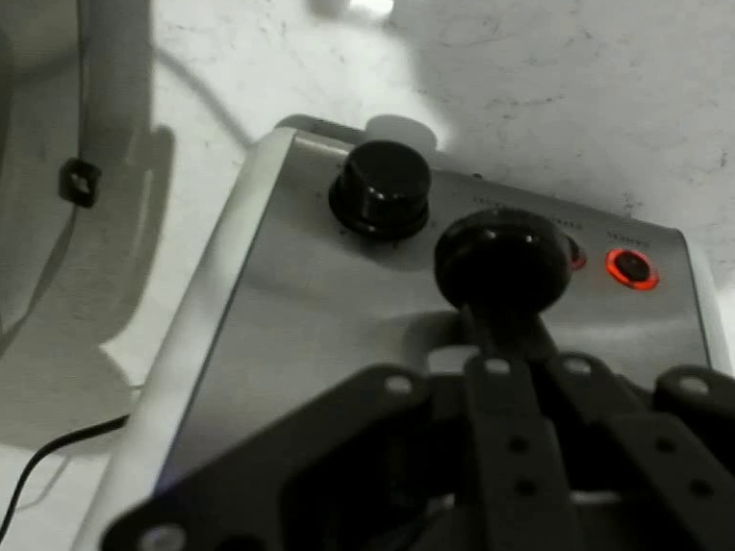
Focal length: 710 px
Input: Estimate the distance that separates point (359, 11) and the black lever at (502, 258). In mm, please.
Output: Around 102 mm.
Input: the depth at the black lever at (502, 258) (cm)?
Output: That's 16.3 cm.
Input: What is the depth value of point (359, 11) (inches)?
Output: The depth is 8.6 in.
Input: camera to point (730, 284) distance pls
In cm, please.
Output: Depth: 27.8 cm.
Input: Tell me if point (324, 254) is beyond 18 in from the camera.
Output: nope
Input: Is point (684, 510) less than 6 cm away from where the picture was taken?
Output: nope
